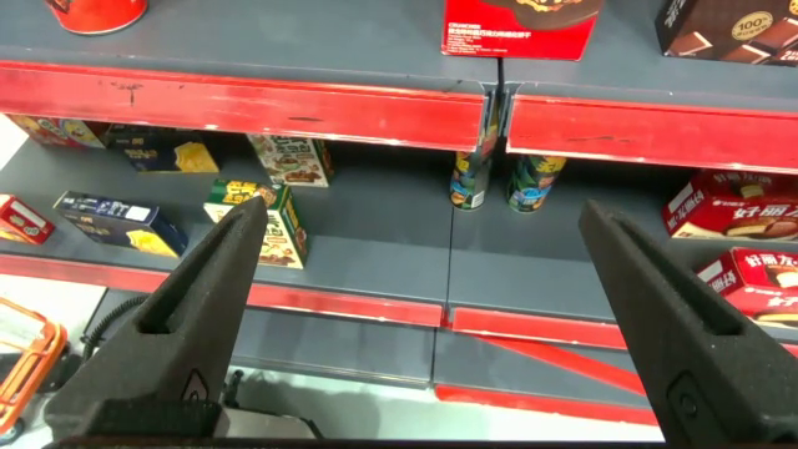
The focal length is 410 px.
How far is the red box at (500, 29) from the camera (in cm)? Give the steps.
True size ≈ 10.4 cm
Edge pixels: (444, 29), (591, 29)
Apparent size = 591 - 444 = 147 px
Distance from the camera = focal length · true size / apparent size = 410 · 10.4 / 147 = 29.0 cm
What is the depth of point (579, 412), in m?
0.990
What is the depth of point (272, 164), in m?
0.719
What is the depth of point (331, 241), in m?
0.698
